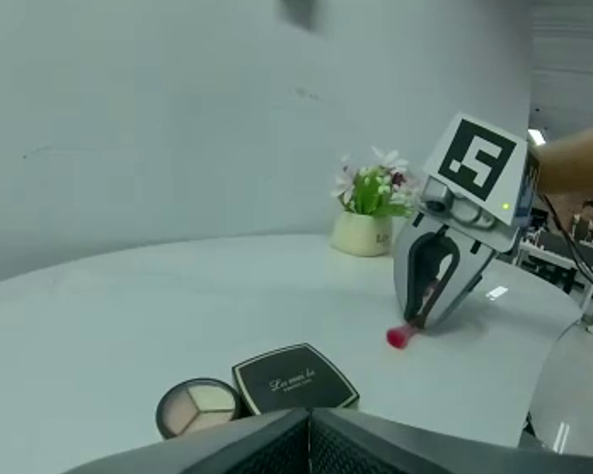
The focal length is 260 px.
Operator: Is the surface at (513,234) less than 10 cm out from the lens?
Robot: No
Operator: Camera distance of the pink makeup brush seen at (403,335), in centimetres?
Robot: 22.0 cm
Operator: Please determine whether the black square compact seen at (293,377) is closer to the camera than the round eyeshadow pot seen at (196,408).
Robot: No
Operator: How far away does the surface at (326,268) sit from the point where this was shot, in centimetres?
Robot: 40.3 cm
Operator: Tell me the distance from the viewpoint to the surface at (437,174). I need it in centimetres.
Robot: 21.6 cm
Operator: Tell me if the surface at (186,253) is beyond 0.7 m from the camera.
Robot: No
